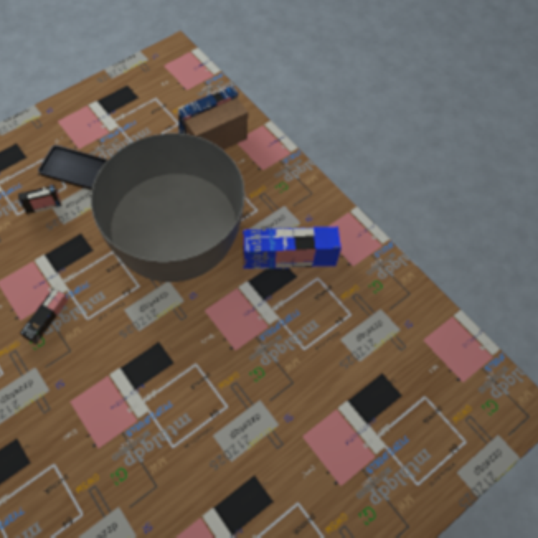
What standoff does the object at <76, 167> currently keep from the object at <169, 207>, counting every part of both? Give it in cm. 2.8
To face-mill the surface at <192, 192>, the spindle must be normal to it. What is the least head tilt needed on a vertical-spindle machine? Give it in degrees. 0
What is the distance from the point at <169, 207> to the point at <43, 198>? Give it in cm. 19.1
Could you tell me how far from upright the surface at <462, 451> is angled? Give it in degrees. 90
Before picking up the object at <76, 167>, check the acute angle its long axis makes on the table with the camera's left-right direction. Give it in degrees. 17
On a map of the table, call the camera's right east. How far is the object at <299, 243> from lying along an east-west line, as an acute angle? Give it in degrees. 4
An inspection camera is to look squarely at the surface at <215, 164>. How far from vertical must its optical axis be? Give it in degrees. 83
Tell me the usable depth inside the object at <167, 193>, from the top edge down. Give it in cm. 8.7
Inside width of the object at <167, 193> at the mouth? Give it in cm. 21.4
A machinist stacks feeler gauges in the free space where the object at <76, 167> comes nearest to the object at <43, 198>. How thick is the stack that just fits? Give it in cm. 3.1
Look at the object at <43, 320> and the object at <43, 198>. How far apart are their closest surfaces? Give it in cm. 14.8
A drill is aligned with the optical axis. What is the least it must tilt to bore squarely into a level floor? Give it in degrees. 27
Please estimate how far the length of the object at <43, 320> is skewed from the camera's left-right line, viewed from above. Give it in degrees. 64
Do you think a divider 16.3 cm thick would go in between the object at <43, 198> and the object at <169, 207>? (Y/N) N
